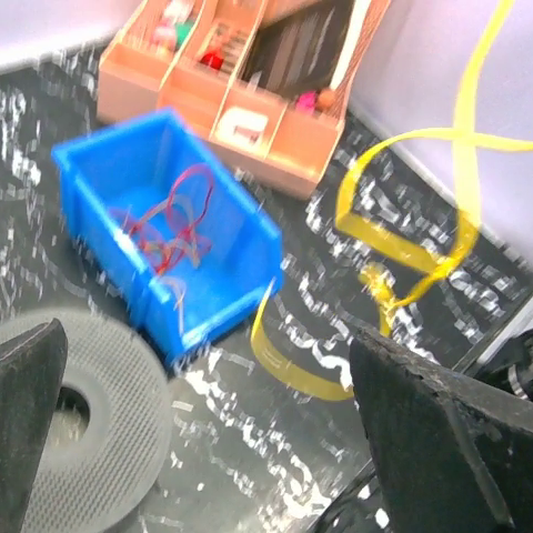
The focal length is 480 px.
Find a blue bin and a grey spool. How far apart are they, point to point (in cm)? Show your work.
Blue bin: at (123, 163), depth ≈ 56.6 cm
Grey spool: at (97, 474), depth ≈ 39.1 cm
Offset across the image ≈ 29.3 cm
Depth offset = 56.6 - 39.1 = 17.5 cm
Total distance = sqrt(offset across the image^2 + depth offset^2) = sqrt(29.3^2 + 17.5^2) = 34.1 cm
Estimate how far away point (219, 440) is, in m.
0.49
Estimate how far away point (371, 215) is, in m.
0.71
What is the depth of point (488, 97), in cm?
69.7
